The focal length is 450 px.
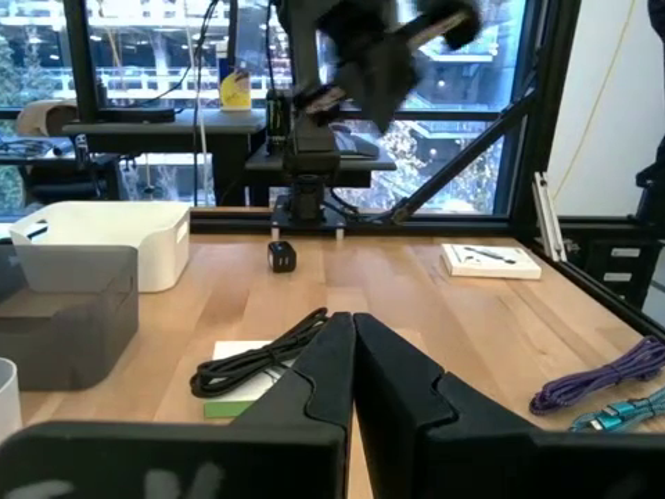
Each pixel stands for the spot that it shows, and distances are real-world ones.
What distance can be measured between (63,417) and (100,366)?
1.96 inches

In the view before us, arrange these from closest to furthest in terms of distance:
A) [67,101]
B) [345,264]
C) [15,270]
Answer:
[15,270], [345,264], [67,101]

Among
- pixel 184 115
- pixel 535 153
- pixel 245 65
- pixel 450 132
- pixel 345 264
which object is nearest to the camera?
pixel 345 264

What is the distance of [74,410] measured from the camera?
0.335 meters

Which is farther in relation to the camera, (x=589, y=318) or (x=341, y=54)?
(x=589, y=318)

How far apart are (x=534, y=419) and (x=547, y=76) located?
538mm

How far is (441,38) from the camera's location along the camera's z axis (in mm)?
430

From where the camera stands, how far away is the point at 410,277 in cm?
60.7

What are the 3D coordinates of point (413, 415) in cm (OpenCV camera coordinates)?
(1.1, 2.3, 6.2)

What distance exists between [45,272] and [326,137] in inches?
17.18

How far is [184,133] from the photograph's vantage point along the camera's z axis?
1.004m

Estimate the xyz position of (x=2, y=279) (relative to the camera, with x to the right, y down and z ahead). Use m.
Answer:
(-0.361, 0.032, 0.460)

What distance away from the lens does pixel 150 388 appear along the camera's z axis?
1.198ft

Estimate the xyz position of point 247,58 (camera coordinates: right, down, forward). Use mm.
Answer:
(-276, -613, 1429)

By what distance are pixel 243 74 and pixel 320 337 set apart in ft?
4.867

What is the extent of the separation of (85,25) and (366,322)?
1.173 meters

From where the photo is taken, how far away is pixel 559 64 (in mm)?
686

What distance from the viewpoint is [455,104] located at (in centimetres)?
343.5

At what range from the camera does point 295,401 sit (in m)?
0.063

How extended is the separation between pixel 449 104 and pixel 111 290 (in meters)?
3.432

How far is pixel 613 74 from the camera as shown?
2631mm

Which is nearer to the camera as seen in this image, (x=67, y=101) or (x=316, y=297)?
(x=316, y=297)

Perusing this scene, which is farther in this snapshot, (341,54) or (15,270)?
(15,270)
